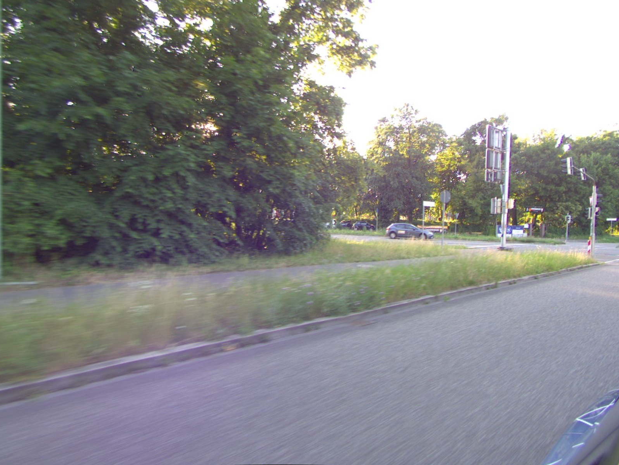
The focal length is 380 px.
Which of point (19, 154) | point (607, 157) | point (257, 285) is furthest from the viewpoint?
point (607, 157)

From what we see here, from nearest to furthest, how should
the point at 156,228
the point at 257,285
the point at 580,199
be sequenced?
1. the point at 257,285
2. the point at 156,228
3. the point at 580,199

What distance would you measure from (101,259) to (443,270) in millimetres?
8026

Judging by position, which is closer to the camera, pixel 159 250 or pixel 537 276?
pixel 159 250

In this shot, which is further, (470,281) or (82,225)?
(470,281)

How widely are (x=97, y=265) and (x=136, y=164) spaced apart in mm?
2601

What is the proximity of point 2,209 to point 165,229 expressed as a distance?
3.58m

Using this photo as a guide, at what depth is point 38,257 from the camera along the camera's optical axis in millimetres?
9002

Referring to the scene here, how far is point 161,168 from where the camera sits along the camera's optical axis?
383 inches

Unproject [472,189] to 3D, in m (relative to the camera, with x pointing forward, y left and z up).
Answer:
(57.72, -23.54, 6.05)

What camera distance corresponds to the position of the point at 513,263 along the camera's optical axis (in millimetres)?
12145

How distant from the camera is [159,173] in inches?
381

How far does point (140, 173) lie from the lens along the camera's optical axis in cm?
923

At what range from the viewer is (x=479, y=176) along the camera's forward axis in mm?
57367

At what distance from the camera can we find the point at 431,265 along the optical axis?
940cm

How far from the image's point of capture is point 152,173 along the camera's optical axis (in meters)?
9.43

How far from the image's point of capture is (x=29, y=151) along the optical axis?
8393 millimetres

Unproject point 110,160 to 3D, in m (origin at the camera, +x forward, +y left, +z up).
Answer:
(9.03, 4.87, 1.69)

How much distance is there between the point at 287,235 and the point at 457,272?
688cm

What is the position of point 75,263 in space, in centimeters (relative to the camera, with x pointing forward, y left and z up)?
(863, 550, -71)

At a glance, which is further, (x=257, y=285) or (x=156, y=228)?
(x=156, y=228)

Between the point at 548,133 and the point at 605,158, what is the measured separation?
988 centimetres

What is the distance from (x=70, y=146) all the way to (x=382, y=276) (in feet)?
25.6
